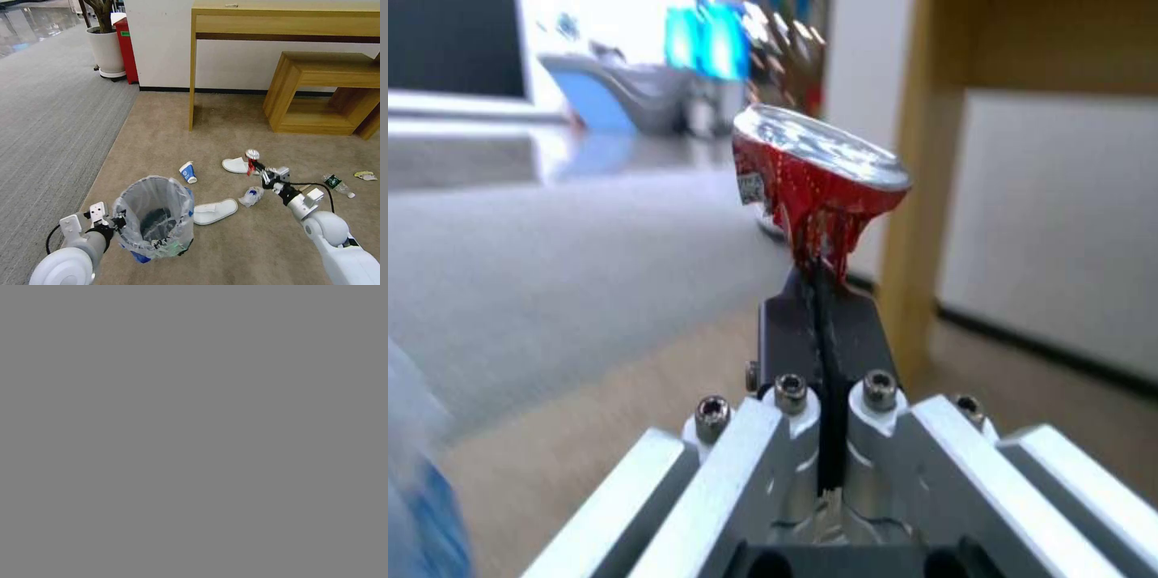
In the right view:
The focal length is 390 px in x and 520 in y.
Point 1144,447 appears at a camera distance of 819 mm.
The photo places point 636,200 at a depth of 2339 mm.
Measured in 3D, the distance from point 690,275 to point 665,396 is 629 mm.
